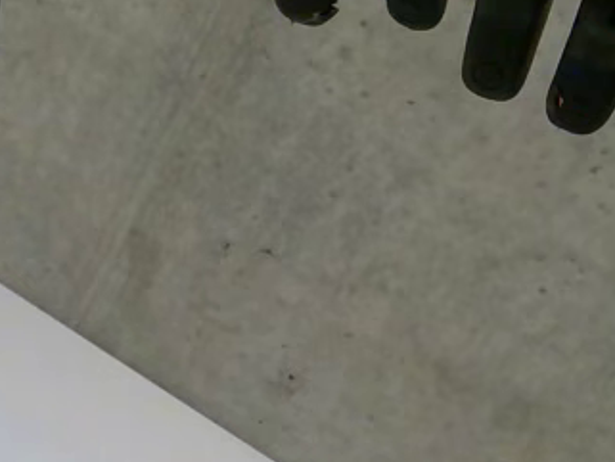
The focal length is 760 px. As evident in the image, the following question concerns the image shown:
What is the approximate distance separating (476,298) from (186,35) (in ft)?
1.142

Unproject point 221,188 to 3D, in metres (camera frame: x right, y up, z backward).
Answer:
(-0.079, 0.038, -0.695)

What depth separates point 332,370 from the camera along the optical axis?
2.255 ft

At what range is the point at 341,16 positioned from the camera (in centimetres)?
66.2

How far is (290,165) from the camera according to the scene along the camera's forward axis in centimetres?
68.2

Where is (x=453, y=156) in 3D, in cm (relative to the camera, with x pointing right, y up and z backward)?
(12.3, 6.2, -65.4)

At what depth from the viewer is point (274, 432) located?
0.701 metres

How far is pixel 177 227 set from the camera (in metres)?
0.706

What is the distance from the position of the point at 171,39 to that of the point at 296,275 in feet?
0.795

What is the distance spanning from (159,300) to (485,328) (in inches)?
11.86

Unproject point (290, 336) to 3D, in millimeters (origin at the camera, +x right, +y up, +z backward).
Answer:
(-16, -98, -693)

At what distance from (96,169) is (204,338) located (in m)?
0.190

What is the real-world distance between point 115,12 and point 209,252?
23.7 centimetres

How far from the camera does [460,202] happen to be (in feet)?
2.148

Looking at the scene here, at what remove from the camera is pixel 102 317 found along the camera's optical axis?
0.728 meters

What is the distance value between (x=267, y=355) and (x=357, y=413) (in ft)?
0.322

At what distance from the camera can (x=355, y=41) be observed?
663mm

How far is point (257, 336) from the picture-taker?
2.291ft
